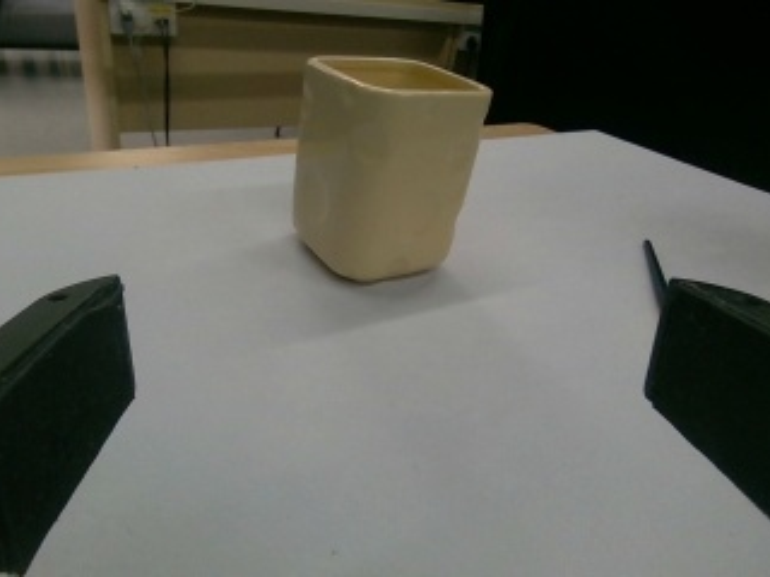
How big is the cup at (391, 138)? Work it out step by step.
Actual size ≈ 13.8 cm
Edge pixels: (378, 279), (399, 59)
Apparent size = √((399 − 378)² + (279 − 59)²) = 221 px
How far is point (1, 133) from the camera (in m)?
2.407
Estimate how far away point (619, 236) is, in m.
0.414
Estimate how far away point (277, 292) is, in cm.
29.6
